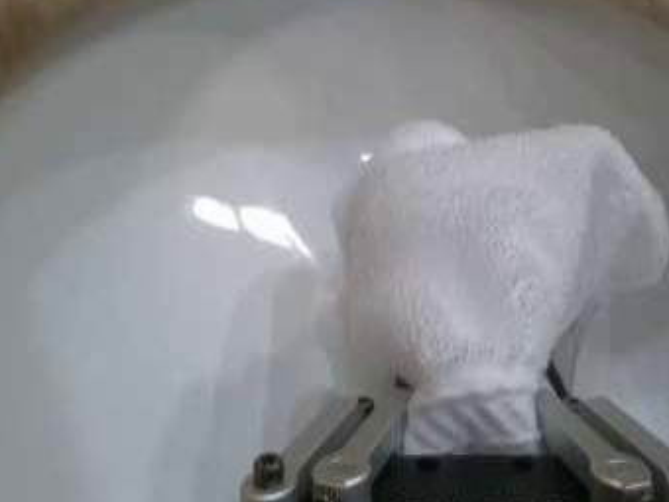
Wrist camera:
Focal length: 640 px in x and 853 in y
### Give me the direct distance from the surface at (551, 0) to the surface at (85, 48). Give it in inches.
About 8.3 in

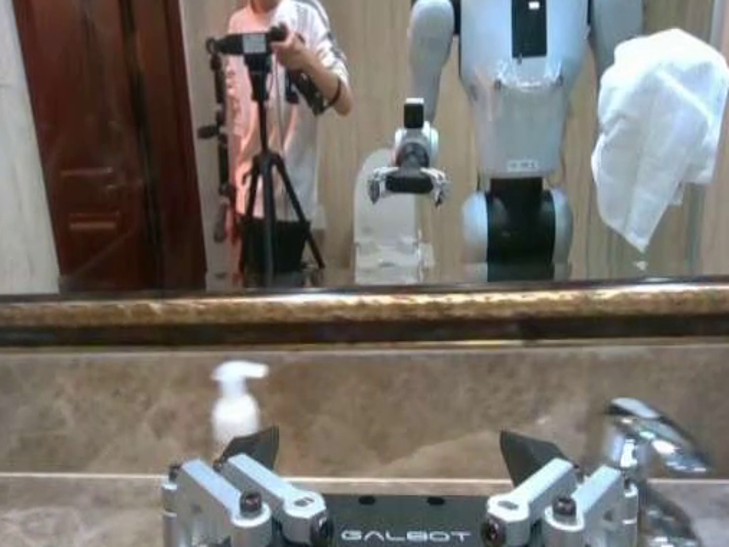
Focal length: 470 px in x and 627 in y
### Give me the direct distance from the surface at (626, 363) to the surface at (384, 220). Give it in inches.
About 63.2 in

